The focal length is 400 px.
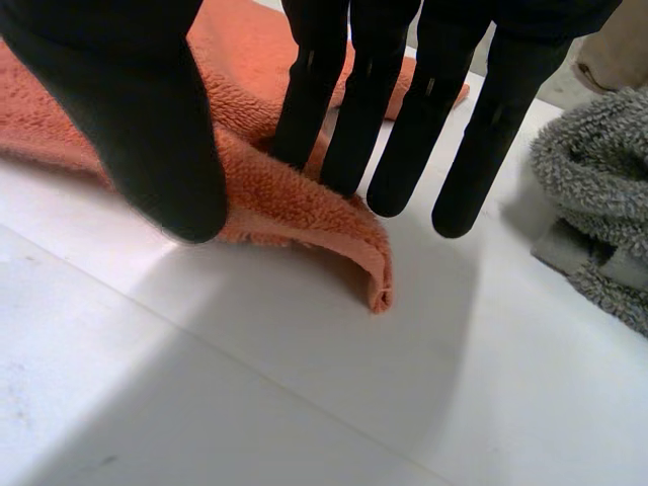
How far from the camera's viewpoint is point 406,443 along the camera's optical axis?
3.98 inches

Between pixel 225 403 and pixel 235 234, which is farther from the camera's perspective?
pixel 235 234

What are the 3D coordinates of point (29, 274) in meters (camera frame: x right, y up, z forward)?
(-0.076, -0.009, 0.103)

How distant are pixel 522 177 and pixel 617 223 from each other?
0.344 ft

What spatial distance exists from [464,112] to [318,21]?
0.249 meters

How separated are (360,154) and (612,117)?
0.099 m

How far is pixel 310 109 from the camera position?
0.439 feet

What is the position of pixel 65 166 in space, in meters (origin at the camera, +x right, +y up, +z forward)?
(-0.086, 0.025, 0.133)

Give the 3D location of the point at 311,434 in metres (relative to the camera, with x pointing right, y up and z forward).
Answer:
(-0.002, -0.047, 0.096)

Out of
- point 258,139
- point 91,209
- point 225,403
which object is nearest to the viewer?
point 225,403

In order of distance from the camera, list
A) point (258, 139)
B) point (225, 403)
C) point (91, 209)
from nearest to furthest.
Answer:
point (225, 403)
point (91, 209)
point (258, 139)

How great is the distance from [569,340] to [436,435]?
2.91 inches

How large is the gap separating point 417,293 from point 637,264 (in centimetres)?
8.6

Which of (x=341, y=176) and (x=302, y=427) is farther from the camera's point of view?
(x=341, y=176)

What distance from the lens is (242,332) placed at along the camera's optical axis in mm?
109

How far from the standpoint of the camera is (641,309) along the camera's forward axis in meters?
0.156

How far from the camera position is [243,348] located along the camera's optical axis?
10.5cm

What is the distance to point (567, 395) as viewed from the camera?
126mm

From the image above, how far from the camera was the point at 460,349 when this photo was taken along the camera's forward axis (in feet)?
0.417

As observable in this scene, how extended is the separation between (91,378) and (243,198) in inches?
2.33

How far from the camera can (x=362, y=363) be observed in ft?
0.370

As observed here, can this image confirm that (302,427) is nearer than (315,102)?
Yes

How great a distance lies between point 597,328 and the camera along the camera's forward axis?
154 millimetres
